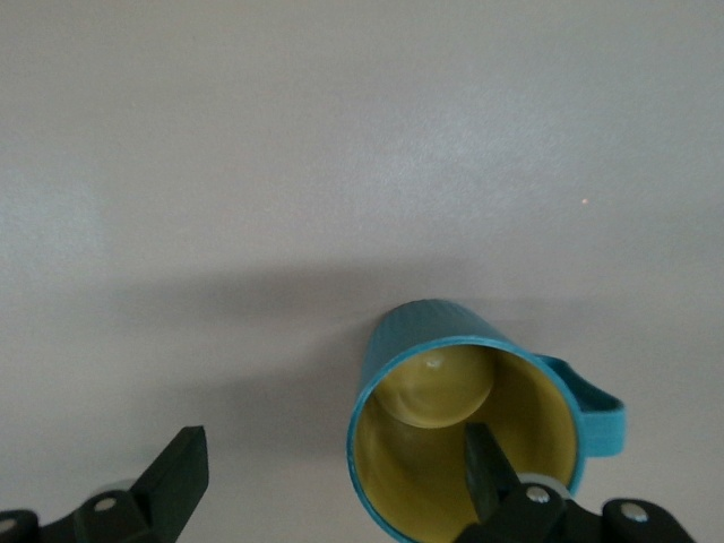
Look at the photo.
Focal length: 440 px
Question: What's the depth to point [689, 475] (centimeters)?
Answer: 24.0 centimeters

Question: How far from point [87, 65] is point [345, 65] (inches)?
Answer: 5.4 inches

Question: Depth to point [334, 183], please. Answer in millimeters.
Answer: 232 millimeters

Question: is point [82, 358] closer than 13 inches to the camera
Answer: Yep

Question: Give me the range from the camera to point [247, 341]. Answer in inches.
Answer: 9.6 inches

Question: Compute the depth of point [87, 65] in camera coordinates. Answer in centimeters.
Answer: 23.1 centimeters

